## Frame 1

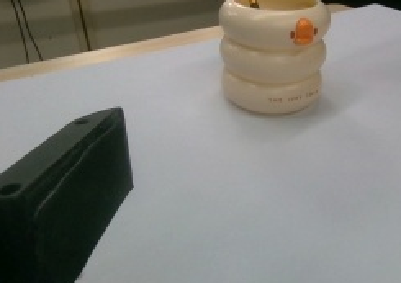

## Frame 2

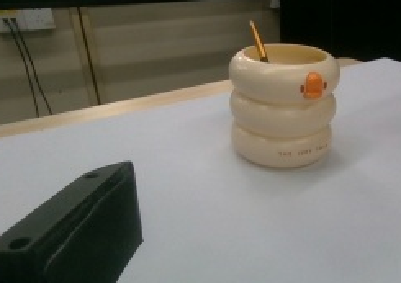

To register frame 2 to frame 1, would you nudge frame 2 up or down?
Up

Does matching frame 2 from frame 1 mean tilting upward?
Yes

